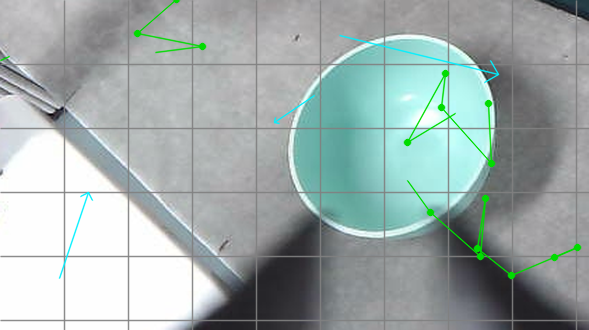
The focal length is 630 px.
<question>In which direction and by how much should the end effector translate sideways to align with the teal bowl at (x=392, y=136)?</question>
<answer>0.9 cm right</answer>
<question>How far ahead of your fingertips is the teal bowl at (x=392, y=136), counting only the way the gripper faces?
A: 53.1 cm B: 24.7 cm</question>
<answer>B: 24.7 cm</answer>
